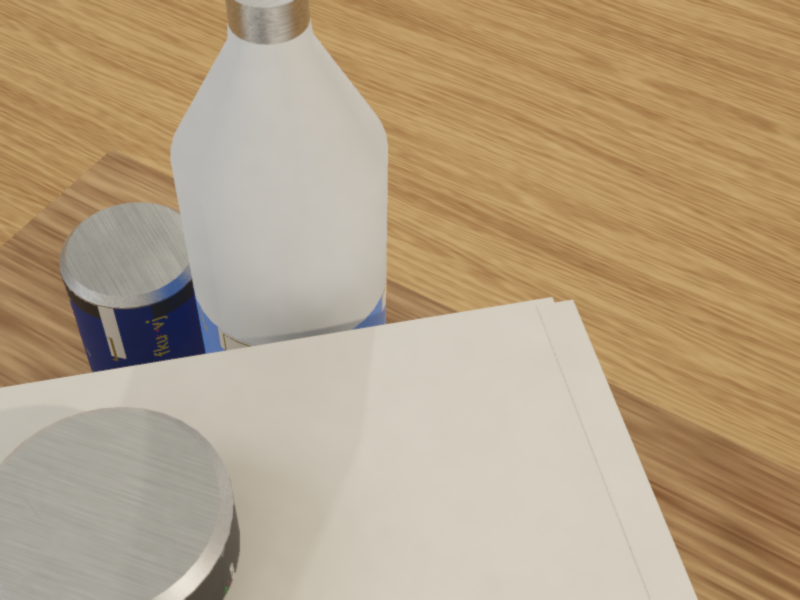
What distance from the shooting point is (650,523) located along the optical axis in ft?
1.370

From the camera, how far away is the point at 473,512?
42.0 centimetres

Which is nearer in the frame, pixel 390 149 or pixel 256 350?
pixel 256 350

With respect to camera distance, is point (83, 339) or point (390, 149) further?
point (390, 149)

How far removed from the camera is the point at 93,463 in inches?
15.34

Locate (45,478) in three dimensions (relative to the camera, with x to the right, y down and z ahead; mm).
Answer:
(-118, 60, 386)

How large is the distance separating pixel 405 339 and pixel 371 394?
3.1 cm

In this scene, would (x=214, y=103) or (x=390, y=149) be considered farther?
(x=390, y=149)

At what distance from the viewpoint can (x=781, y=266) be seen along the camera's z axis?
156.3cm

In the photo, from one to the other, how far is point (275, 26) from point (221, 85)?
36mm

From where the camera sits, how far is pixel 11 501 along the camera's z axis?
14.95 inches

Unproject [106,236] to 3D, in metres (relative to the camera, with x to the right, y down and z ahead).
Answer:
(-0.153, -0.033, 0.602)

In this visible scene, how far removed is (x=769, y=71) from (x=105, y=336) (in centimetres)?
148.4

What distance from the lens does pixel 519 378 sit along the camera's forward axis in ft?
1.505

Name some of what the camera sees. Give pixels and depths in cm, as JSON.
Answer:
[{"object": "bottle", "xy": [281, 187], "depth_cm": 43.6}]

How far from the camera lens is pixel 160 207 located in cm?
61.6

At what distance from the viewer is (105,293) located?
22.74 inches

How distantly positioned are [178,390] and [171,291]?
0.140m
